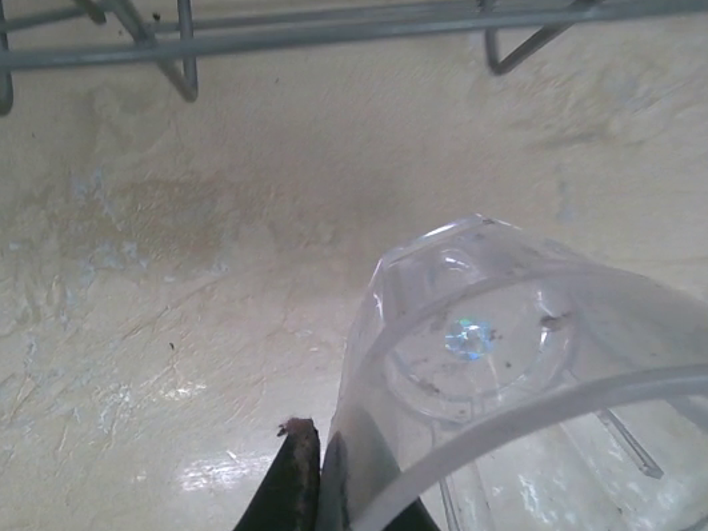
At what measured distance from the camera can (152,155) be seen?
21.0 cm

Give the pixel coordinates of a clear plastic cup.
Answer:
(530, 390)

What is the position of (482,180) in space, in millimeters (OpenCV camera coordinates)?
(54, -36, 225)

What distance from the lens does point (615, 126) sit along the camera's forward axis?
23.0 cm

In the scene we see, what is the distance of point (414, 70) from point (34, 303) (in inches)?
7.33

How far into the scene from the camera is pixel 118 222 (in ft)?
0.687

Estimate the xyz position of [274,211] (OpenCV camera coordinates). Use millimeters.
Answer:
(-34, -23, 216)

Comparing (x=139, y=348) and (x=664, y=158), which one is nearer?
(x=139, y=348)

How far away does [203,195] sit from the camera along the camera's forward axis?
213 millimetres

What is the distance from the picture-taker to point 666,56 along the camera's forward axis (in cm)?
23.1

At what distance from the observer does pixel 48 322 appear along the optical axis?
0.682 feet

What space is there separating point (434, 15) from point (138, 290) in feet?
0.556

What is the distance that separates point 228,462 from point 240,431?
14mm

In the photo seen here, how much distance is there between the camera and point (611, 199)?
0.231 metres

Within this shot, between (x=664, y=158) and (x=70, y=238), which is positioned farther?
(x=664, y=158)

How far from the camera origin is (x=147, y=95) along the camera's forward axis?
0.209 m

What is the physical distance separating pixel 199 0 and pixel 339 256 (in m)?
0.120
